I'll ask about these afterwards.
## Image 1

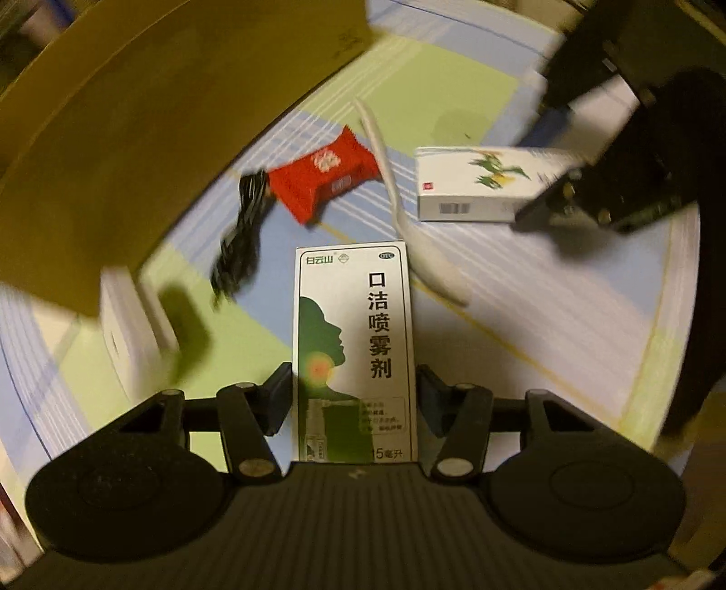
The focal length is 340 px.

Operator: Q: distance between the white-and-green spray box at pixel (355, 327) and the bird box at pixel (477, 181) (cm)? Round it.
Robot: 10 cm
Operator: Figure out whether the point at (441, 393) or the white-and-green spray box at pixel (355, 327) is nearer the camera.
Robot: the point at (441, 393)
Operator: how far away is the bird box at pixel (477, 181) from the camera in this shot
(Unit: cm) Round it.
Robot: 17 cm
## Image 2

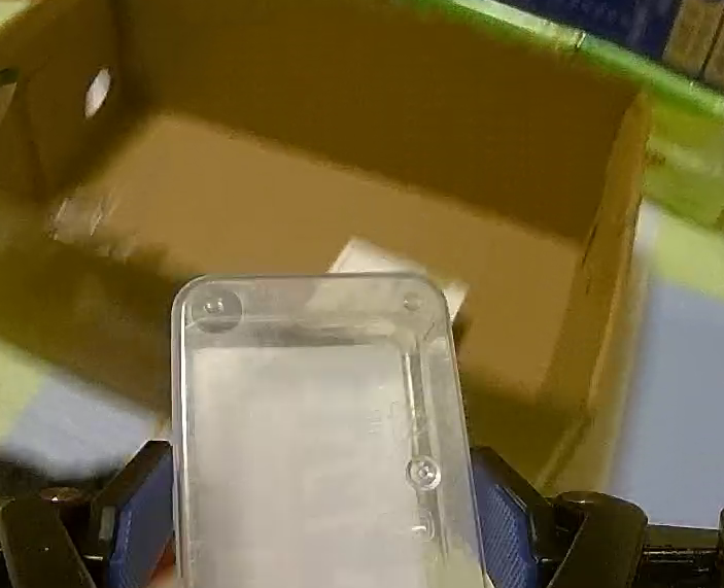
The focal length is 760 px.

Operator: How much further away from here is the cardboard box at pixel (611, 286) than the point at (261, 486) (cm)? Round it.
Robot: 17 cm
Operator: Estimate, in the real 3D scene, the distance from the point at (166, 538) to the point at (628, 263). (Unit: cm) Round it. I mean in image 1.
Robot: 26 cm
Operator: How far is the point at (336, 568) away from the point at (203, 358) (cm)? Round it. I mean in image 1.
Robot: 16 cm
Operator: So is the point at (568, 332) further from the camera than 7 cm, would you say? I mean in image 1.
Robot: yes
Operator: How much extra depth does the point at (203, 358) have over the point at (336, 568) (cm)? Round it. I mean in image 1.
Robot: 14 cm
